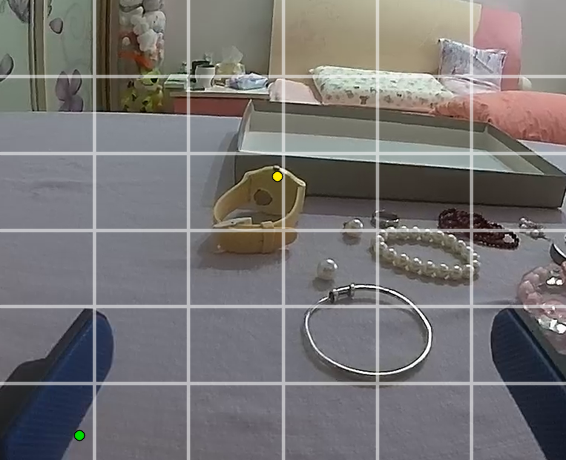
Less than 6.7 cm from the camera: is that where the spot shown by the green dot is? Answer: No.
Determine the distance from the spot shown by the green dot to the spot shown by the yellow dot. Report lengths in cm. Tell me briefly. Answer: It's about 23.0 cm.
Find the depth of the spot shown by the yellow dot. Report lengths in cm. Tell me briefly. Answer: Its depth is about 33.7 cm.
